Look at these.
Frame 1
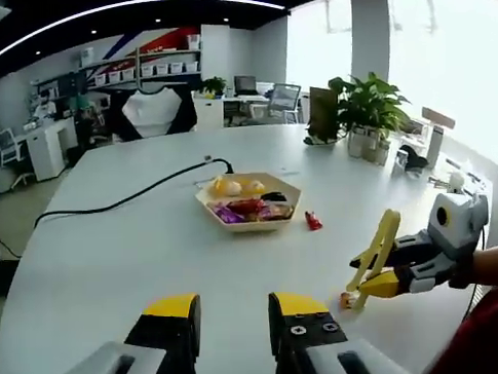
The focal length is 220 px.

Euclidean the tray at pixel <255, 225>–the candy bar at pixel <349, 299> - 19.4 cm
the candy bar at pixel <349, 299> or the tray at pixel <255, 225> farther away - the tray
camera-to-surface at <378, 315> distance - 22.2 cm
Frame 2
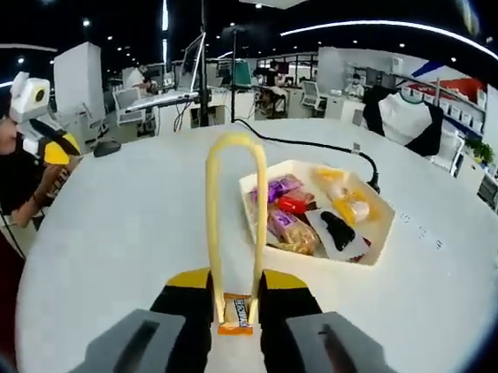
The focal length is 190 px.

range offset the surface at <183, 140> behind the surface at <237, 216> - 27.3 cm
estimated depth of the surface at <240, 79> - 163.1 cm
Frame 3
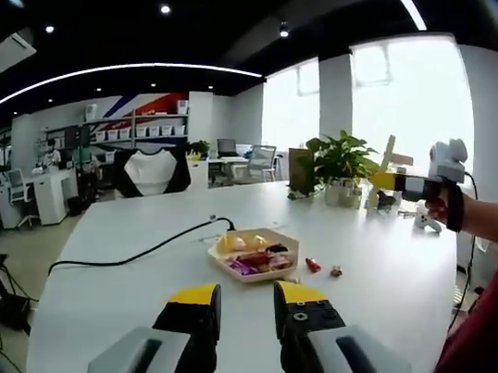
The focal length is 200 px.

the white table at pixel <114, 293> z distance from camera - 26.7 cm
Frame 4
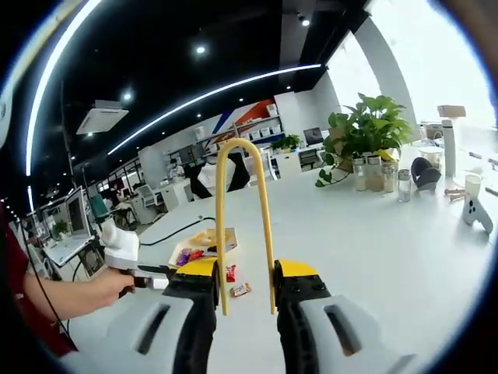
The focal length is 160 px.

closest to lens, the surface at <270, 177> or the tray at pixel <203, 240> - the tray at pixel <203, 240>
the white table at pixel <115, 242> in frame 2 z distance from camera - 18.4 cm
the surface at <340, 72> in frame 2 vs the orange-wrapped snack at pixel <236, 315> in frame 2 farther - the surface at <340, 72> in frame 2
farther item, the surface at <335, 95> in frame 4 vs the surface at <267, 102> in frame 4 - the surface at <267, 102> in frame 4
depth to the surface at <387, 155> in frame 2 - 46.7 cm
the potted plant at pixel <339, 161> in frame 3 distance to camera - 84.6 cm
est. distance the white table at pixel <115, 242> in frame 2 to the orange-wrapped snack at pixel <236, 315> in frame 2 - 17.7 cm
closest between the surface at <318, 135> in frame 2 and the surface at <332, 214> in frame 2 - the surface at <332, 214> in frame 2
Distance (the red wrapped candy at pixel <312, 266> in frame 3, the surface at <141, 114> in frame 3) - 516.8 cm
